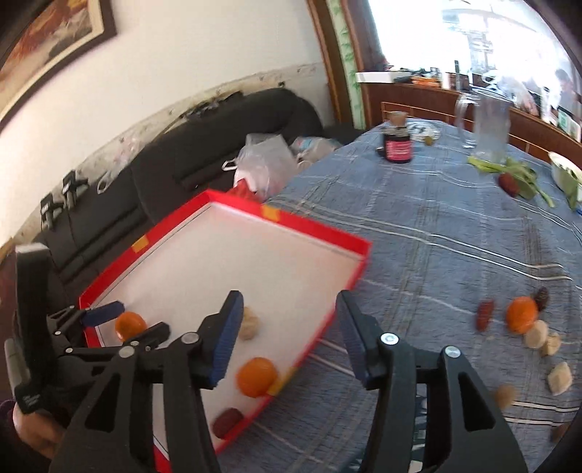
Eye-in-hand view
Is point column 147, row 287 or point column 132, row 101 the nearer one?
point column 147, row 287
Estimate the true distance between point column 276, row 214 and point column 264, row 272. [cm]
7.2 centimetres
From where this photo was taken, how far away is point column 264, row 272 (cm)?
22.0 centimetres
